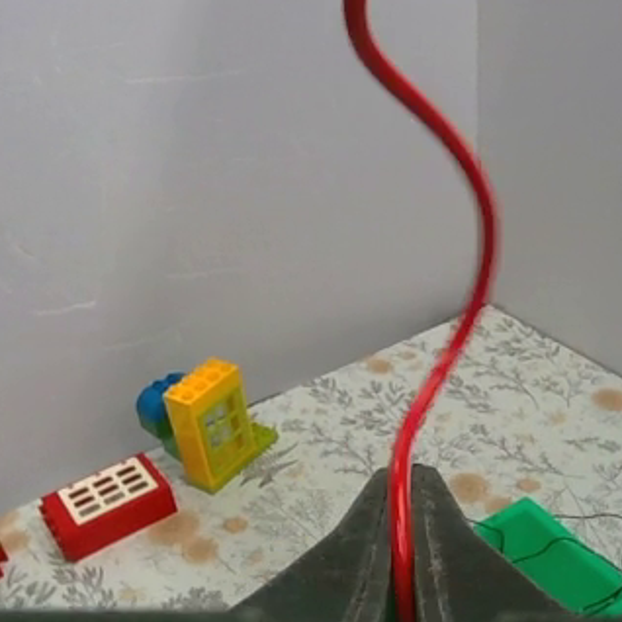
Compute the real length of the red block at (x=118, y=501). In cm, please. Reply in plain English.

The actual length of the red block at (x=118, y=501) is close to 9.9 cm.

